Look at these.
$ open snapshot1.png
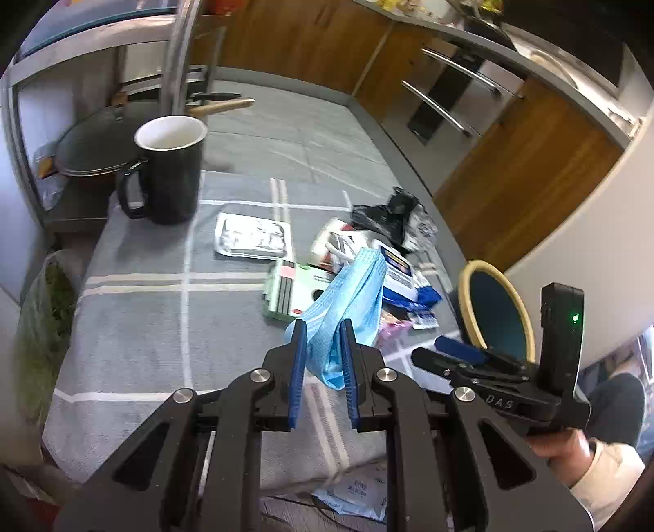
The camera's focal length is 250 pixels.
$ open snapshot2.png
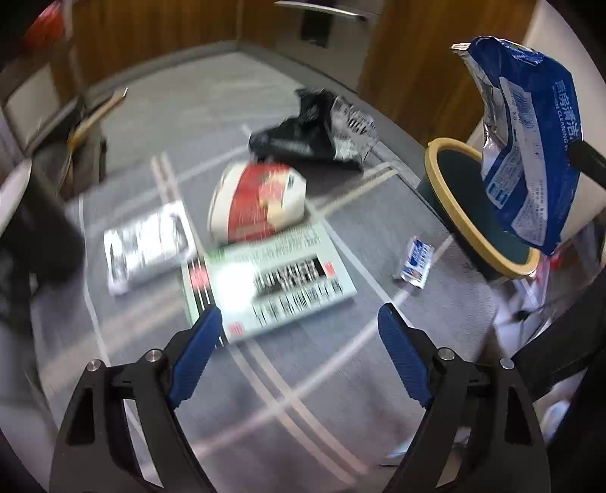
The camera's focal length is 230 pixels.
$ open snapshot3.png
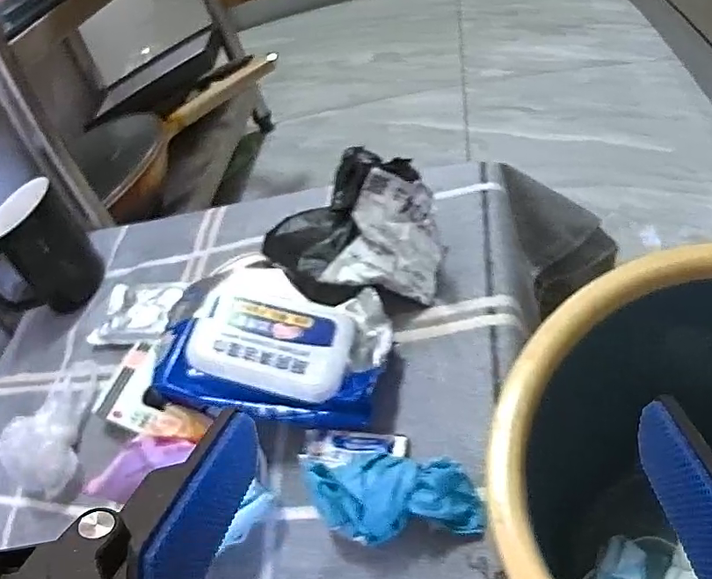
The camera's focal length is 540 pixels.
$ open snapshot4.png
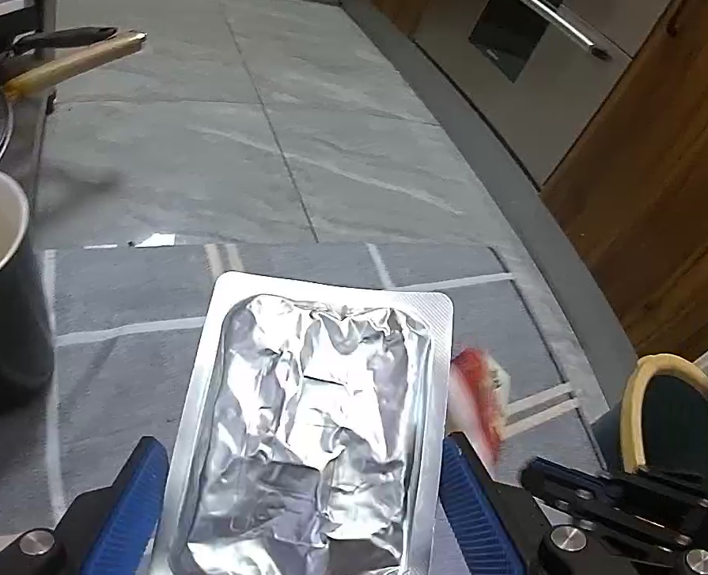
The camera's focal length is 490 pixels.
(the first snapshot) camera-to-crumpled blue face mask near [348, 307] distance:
5.4 inches
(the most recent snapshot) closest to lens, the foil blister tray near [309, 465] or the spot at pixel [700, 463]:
the foil blister tray near [309, 465]
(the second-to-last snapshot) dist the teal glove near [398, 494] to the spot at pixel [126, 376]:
9.6 inches
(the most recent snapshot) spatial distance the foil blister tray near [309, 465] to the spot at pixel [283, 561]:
0.9 inches
